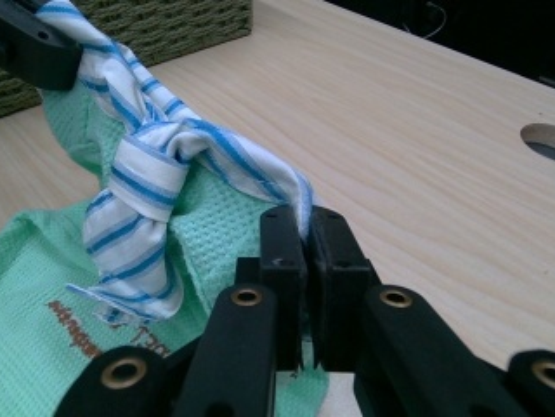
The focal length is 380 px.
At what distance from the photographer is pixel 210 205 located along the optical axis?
0.335 ft

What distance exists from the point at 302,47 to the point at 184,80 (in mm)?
128

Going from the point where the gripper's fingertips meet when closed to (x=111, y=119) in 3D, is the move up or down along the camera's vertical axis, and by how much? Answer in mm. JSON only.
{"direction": "up", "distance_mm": 39}

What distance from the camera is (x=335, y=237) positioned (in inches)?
3.44

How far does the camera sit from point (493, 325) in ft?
0.614

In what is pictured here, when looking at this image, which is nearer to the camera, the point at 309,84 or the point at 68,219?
the point at 68,219

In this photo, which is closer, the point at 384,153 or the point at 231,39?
the point at 384,153

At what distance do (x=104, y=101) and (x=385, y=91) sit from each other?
26.2 cm

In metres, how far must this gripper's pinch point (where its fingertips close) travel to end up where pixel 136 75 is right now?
0.077

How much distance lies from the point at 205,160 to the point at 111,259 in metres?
0.038

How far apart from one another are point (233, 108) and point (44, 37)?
18.9 cm

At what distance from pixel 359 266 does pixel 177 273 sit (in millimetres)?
71

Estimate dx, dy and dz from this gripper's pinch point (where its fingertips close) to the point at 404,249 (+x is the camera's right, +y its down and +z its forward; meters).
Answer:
(0.068, 0.014, 0.103)

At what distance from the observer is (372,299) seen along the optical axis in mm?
71

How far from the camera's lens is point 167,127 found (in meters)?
0.095

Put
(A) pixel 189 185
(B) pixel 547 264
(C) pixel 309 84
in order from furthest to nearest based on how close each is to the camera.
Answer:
(C) pixel 309 84 > (B) pixel 547 264 > (A) pixel 189 185

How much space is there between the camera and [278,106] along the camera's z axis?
306 mm

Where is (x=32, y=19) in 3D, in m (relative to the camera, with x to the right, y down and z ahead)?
(-0.081, -0.062, 0.120)

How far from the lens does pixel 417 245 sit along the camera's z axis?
21.8 cm

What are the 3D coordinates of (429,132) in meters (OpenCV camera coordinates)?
(0.115, -0.057, 0.291)

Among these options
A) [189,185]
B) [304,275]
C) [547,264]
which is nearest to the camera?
[304,275]

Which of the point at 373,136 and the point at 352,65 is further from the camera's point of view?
the point at 352,65

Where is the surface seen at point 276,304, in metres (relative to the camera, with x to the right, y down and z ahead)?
(0.000, 0.017, 0.068)

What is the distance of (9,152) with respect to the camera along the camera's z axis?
256 mm

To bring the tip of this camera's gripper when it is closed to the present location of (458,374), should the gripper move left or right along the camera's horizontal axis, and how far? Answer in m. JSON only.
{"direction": "right", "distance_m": 0.021}

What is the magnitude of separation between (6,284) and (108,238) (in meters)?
0.132

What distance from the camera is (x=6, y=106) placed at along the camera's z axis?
10.95 inches
